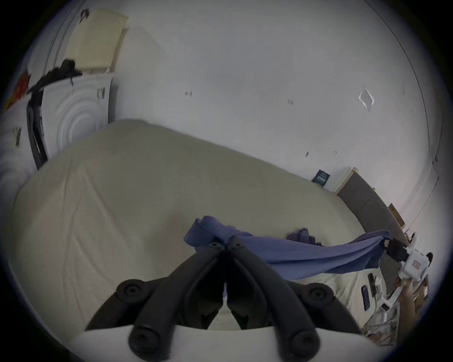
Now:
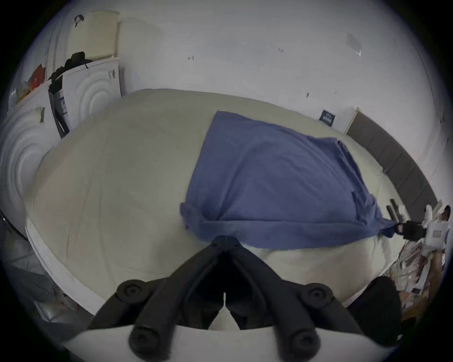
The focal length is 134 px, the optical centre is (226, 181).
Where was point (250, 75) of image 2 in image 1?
[250, 126]
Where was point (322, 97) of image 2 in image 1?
[320, 157]
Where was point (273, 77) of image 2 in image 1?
[273, 133]
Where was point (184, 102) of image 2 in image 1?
[165, 162]
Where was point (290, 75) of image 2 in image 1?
[293, 132]
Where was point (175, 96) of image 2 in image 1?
[160, 142]
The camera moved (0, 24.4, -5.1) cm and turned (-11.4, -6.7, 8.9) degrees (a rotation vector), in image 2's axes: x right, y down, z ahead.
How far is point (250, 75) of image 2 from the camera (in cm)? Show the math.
Same point in image 1: (250, 126)
Lens distortion: too large to triangulate
Depth by eye: about 78.6 cm
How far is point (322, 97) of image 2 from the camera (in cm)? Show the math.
Same point in image 1: (320, 157)
Lens distortion: too large to triangulate
Depth by eye: about 82.6 cm
